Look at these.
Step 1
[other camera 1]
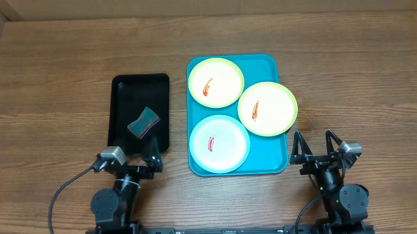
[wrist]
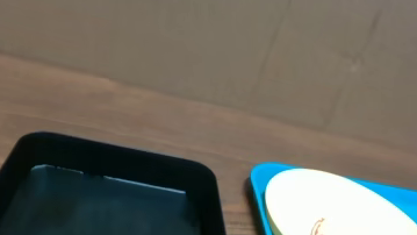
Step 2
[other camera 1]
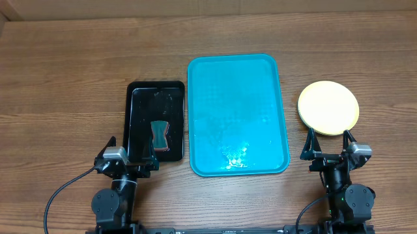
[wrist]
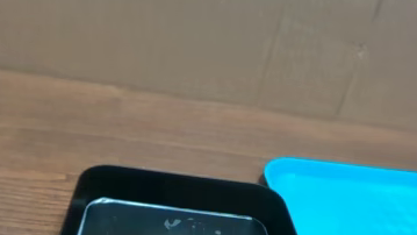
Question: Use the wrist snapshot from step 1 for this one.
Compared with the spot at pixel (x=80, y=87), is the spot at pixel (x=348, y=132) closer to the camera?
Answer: no

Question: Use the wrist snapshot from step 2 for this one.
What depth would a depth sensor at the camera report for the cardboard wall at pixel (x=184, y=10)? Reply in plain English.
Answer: Looking through the camera, the cardboard wall at pixel (x=184, y=10) is about 56.1 cm away.

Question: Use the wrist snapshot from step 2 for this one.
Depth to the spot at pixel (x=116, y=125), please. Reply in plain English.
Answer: Looking through the camera, the spot at pixel (x=116, y=125) is about 49.1 cm away.

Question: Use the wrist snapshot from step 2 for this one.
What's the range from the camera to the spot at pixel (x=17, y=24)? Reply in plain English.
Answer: In camera coordinates, the spot at pixel (x=17, y=24) has a depth of 54.6 cm.

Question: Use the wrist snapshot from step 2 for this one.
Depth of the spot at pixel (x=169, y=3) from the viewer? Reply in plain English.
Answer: Relative to the camera, the spot at pixel (x=169, y=3) sits at a depth of 55.5 cm.

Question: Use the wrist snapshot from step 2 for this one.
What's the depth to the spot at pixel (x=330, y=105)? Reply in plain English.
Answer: From the look of it, the spot at pixel (x=330, y=105) is 65.5 cm from the camera.

